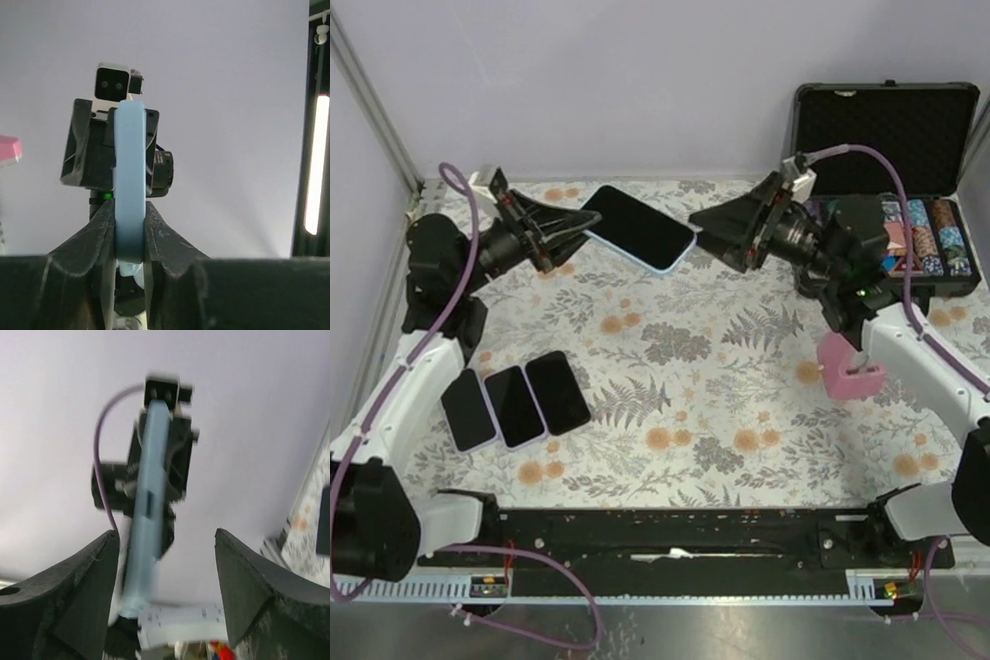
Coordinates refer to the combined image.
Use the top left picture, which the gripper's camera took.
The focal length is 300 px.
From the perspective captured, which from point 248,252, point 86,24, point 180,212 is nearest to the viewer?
point 86,24

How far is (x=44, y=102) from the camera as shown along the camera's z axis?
0.798 metres

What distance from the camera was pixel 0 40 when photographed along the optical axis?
2.428 feet

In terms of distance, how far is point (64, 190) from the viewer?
867 mm

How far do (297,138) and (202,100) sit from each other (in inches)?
12.51

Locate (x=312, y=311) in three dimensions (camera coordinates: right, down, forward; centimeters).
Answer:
(1.5, 1.5, 3.2)

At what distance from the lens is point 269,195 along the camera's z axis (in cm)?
97.1

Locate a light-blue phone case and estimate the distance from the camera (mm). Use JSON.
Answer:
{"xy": [129, 158], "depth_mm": 119}

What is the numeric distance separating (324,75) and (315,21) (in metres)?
0.431

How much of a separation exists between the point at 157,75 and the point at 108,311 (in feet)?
2.638

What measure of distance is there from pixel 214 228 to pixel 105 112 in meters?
0.706

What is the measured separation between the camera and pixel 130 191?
116 mm

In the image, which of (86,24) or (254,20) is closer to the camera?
(86,24)

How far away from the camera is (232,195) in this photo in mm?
953

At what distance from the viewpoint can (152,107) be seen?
2.784 feet

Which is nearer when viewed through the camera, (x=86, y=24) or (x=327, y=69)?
(x=86, y=24)

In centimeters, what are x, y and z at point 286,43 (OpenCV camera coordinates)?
(33.7, -34.1, 86.7)

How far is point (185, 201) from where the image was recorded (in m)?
0.934
